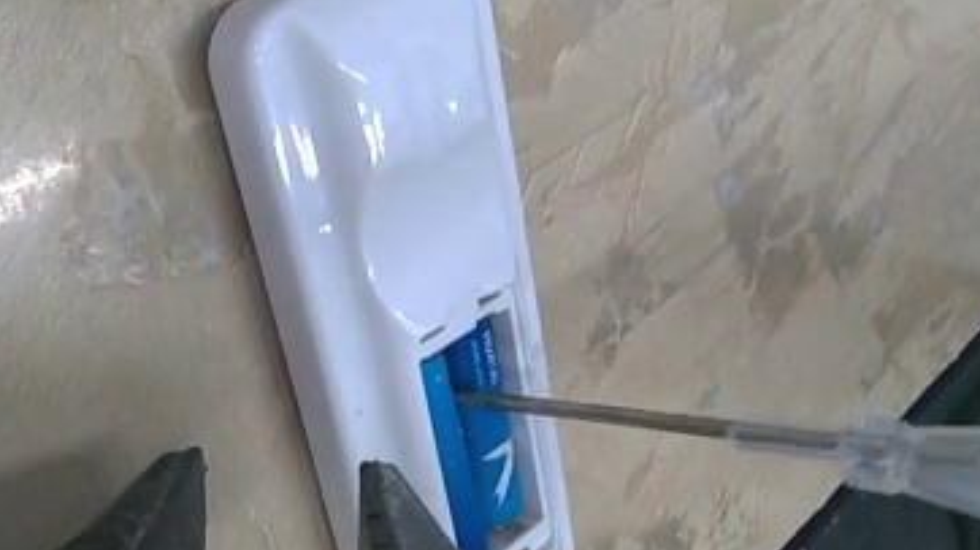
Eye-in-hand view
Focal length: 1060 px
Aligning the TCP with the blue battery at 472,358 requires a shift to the right.
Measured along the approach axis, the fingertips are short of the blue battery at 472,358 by 1.2 inches.
